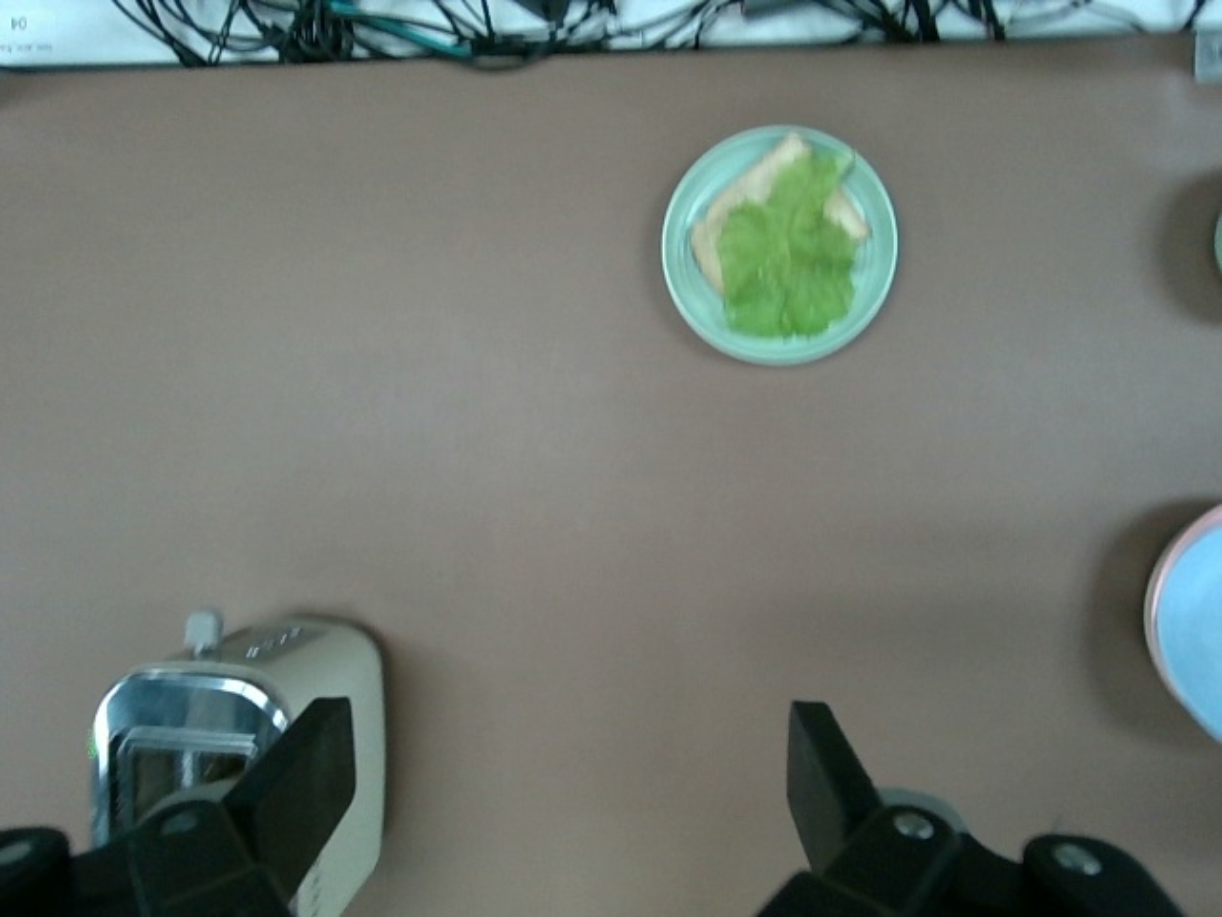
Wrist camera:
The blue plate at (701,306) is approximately 198 millimetres in width.
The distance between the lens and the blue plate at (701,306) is 643 millimetres.
